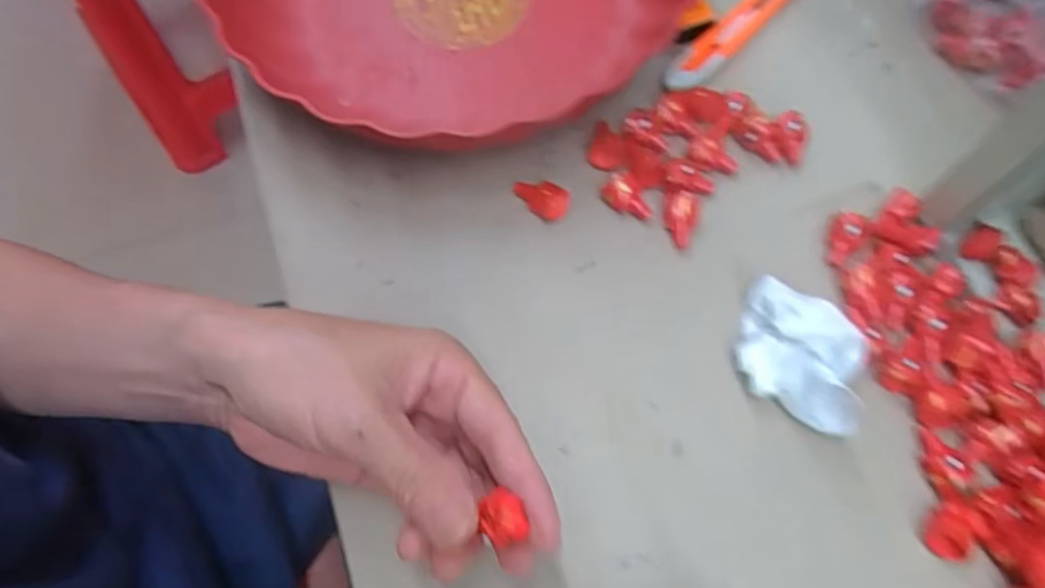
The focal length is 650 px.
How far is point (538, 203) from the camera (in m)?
0.31
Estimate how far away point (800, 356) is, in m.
0.26
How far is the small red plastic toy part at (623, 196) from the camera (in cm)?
31.0
